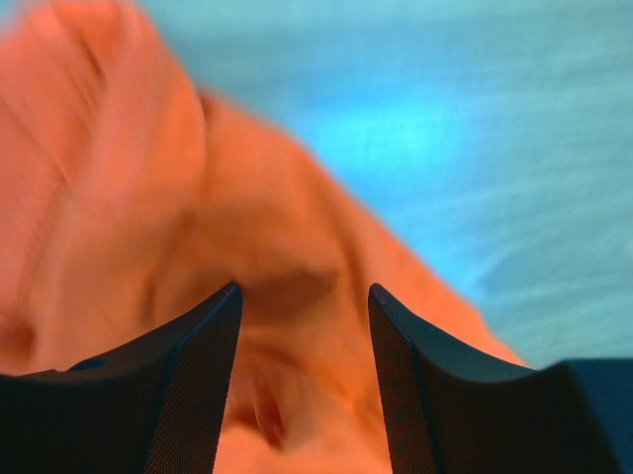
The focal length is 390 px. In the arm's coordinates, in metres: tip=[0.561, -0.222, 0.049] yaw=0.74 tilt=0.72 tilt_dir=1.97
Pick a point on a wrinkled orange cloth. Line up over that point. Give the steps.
Wrinkled orange cloth: pixel (148, 195)
Going straight down, the gripper lands at: (298, 285)
Error right in the picture ≈ -0.052 m
Error up in the picture ≈ 0.038 m
Picture right, in the arm's axes = (cos(yaw), sin(yaw)) = (cos(0.74), sin(0.74)) = (0.738, 0.674)
Picture up, in the arm's axes = (-sin(yaw), cos(yaw)) = (-0.674, 0.738)
Move = error right · picture right + error up · picture up = -0.052 · (0.738, 0.674) + 0.038 · (-0.674, 0.738) = (-0.064, -0.007) m
Target = tip + move = (0.561, -0.222) + (-0.064, -0.007) = (0.497, -0.229) m
Distance to move = √((-0.064)² + (-0.007)²) = 0.064 m
Already lined up (within 0.02 m)? 0.064 ≥ 0.02, so no
